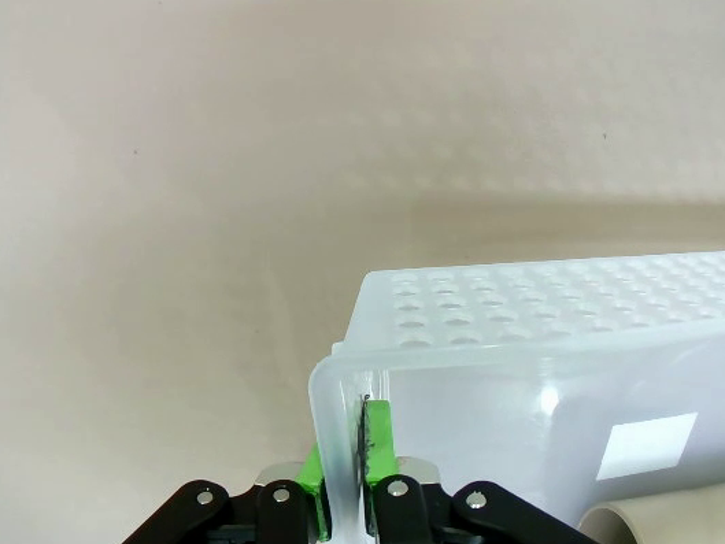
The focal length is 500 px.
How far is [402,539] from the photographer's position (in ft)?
0.274

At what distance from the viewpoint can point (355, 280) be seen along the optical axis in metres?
0.191

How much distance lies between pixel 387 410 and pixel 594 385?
0.103 meters

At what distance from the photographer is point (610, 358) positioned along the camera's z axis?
182 millimetres

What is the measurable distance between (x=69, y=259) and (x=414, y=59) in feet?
0.571

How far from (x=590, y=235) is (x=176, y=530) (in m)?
0.167

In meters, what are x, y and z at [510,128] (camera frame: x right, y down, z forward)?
(0.053, -0.051, 0.166)

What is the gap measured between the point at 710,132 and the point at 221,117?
190 mm

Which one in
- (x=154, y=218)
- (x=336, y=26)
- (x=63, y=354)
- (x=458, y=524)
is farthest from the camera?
(x=63, y=354)

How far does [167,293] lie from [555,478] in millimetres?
193

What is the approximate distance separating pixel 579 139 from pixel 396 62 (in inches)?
2.78

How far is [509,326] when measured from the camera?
0.111 metres

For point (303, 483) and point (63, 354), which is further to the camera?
point (63, 354)

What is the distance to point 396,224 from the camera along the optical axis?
7.19 inches

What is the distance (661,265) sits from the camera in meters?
0.150

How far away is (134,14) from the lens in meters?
0.161

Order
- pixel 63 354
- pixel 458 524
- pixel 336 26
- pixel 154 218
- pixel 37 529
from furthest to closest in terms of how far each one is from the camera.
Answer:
pixel 37 529 → pixel 63 354 → pixel 154 218 → pixel 336 26 → pixel 458 524

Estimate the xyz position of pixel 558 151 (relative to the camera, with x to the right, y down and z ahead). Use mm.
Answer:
(71, -44, 167)

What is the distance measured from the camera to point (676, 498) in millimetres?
181

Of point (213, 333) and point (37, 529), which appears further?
point (37, 529)

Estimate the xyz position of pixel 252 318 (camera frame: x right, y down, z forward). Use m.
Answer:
(-0.046, 0.019, 0.203)

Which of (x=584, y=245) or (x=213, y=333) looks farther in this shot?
(x=213, y=333)

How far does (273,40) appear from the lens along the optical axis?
162 millimetres
